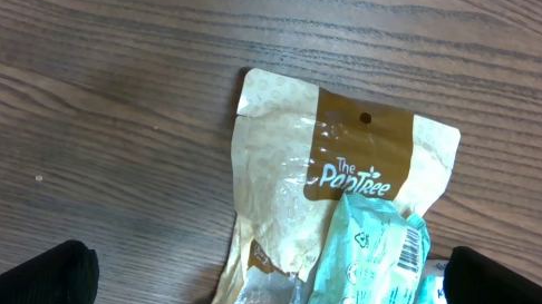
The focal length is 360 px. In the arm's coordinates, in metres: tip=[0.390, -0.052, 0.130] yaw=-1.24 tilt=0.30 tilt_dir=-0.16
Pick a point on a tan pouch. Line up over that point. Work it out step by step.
Tan pouch: at (325, 145)
Where the gripper would land: (237, 158)
Error right in the picture ~ 0.047 m
Error up in the picture ~ 0.008 m
Picture right, in the arm's axes = (cos(yaw), sin(yaw)) = (cos(-1.24), sin(-1.24)) = (0.325, -0.946)
Picture up, in the arm's axes = (-sin(yaw), cos(yaw)) = (0.946, 0.325)
Move = error right * picture right + error up * picture up = 0.047 * (0.325, -0.946) + 0.008 * (0.946, 0.325) = (0.023, -0.042) m
Goal = tip + move = (0.390, -0.052) + (0.023, -0.042) = (0.413, -0.094) m
Length of the move = sqrt(0.023**2 + (-0.042)**2) = 0.048 m
Lined up already (within 0.02 m)? 0.048 >= 0.02, so no
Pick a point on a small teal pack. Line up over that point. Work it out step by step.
Small teal pack: at (374, 255)
Where the gripper would land: (237, 158)
Error right in the picture ~ 0.073 m
Error up in the picture ~ -0.052 m
Picture right, in the arm's axes = (cos(yaw), sin(yaw)) = (cos(-1.24), sin(-1.24)) = (0.325, -0.946)
Picture up, in the arm's axes = (-sin(yaw), cos(yaw)) = (0.946, 0.325)
Move = error right * picture right + error up * picture up = 0.073 * (0.325, -0.946) + (-0.052) * (0.946, 0.325) = (-0.025, -0.086) m
Goal = tip + move = (0.390, -0.052) + (-0.025, -0.086) = (0.365, -0.138) m
Length of the move = sqrt((-0.025)**2 + (-0.086)**2) = 0.090 m
Lined up already (within 0.02 m)? 0.090 >= 0.02, so no
